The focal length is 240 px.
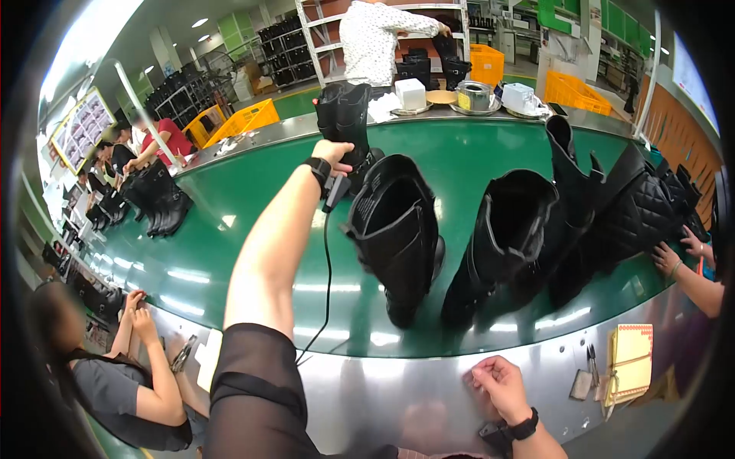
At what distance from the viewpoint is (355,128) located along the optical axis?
49.1cm

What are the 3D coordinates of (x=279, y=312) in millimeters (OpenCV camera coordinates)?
(-101, 94, 226)

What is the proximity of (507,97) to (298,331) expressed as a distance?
1.157 m

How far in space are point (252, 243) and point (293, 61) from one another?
5.131 meters

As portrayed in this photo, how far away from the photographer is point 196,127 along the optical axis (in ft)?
7.218

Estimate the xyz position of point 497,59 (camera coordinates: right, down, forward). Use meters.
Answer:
(1.306, -1.743, 1.735)

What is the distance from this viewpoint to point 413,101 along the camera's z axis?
33.56 inches

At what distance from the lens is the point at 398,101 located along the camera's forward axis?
0.912m

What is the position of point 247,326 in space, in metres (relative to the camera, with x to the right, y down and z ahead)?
(-0.121, 0.097, 0.188)

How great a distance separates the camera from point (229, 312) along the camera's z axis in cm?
19.9

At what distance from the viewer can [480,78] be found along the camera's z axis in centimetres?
200.5

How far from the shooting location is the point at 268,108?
150.4 centimetres

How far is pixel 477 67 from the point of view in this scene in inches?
73.87

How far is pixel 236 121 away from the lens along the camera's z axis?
165.3 cm

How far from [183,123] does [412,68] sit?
3540 mm

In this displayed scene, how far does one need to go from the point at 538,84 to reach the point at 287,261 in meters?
2.681
